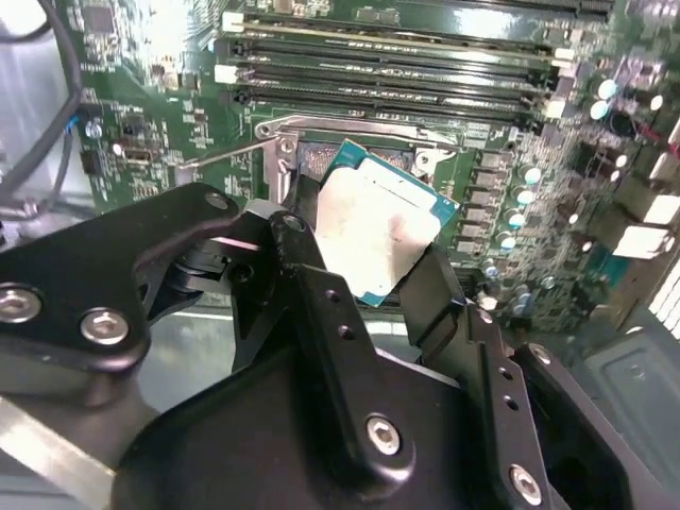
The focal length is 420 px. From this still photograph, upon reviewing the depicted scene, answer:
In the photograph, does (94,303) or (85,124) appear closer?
(94,303)

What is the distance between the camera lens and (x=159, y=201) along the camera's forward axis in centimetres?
9.7

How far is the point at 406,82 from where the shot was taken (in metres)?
0.199

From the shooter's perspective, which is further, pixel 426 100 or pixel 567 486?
pixel 426 100

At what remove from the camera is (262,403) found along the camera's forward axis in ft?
0.223

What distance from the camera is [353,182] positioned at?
13.9cm

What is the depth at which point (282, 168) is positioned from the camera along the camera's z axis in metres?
0.218

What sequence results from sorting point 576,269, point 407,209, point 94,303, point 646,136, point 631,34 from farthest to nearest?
point 576,269, point 646,136, point 631,34, point 407,209, point 94,303

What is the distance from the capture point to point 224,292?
0.353 feet

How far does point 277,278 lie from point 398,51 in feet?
0.462

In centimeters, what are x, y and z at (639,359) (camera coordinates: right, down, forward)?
(15.2, 5.5, 21.0)

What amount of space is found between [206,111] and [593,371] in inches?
9.63

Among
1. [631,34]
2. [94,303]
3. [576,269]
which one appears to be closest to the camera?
[94,303]

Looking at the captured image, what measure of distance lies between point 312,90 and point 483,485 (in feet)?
0.590

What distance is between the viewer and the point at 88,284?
6.8cm

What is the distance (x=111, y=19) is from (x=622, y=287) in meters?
0.300

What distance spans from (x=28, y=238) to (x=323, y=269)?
0.259 metres

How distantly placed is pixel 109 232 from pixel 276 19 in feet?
0.477

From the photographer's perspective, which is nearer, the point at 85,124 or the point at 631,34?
the point at 631,34

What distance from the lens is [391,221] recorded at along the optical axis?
0.146 m

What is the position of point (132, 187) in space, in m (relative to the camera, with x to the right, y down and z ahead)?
(-0.114, -0.036, 0.232)

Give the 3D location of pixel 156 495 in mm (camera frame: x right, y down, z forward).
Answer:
(-22, 29, 50)

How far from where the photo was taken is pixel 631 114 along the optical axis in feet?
0.670
